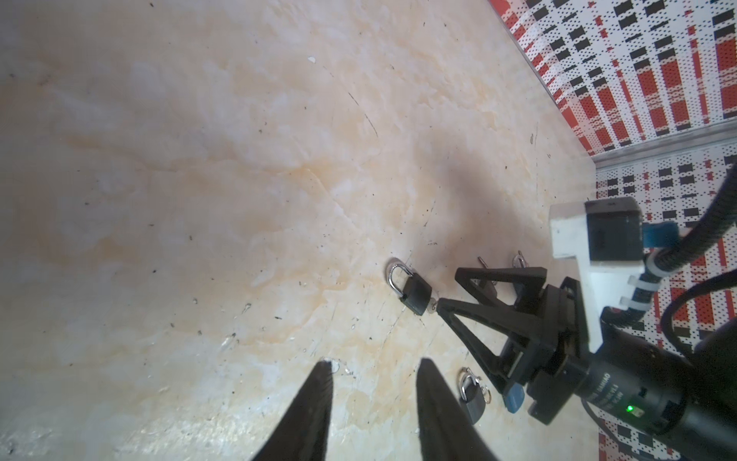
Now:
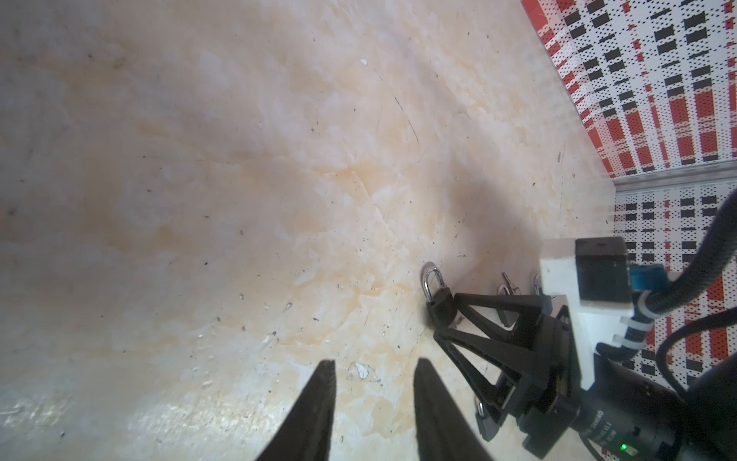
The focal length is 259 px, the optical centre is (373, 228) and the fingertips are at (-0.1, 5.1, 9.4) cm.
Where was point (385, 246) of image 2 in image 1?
[348, 240]
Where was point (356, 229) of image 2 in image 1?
[315, 226]
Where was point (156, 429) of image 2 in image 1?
[112, 439]
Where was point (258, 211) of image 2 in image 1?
[207, 216]
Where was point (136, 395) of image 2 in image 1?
[88, 406]
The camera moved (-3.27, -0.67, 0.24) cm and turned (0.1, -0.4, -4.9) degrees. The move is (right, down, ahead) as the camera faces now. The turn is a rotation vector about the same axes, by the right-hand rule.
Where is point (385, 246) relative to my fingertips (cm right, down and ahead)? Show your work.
In image 1: (348, 240)
Lens distortion: small
Without the rotation = (348, 240) rotated by (-0.1, 0.4, 4.9) degrees = (349, 238)
Shift in x = 349 − 385 = -36 px
Pixels from centre = 349 − 373 = -24 px
Depth = (focal length × move right − pixels from centre × move ahead) ÷ shift = (259 × (-3.27) − (-24) × 0.24) ÷ (-36) = (-846.93 − (-5.76)) ÷ (-36) = -841.17 ÷ (-36) = 23.4 cm
Right of the camera = (x − centre x) × depth ÷ focal length = (385 − 373) × 23.4 ÷ 259 = 1.1 cm
Down from the camera = (y − centre y) × depth ÷ focal length = (246 − 228) × 23.4 ÷ 259 = 1.6 cm
From the fingertips = (right, down, depth) − fingertips = (1.1, 1.6, 23.4) − (-0.1, 5.1, 9.4) = (1.2, -3.5, 14.0) cm
Would closing now pinch that exact spot? no
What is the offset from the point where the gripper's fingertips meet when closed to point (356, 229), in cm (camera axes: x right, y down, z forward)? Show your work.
In image 1: (315, 226)
Lens distortion: small
Without the rotation = (315, 226) rotated by (-0.1, 0.4, 4.9) degrees = (317, 222)
Shift in x = 317 − 356 = -39 px
Pixels from centre = 317 − 373 = -56 px
Depth = (focal length × move right − pixels from centre × move ahead) ÷ shift = (259 × (-3.27) − (-56) × 0.24) ÷ (-39) = (-846.93 − (-13.44)) ÷ (-39) = -833.49 ÷ (-39) = 21.4 cm
Right of the camera = (x − centre x) × depth ÷ focal length = (356 − 373) × 21.4 ÷ 259 = -1.4 cm
Down from the camera = (y − centre y) × depth ÷ focal length = (229 − 228) × 21.4 ÷ 259 = 0.1 cm
From the fingertips = (right, down, depth) − fingertips = (-1.4, 0.1, 21.4) − (-0.1, 5.1, 9.4) = (-1.3, -5.0, 12.0) cm
Would closing now pinch that exact spot? no
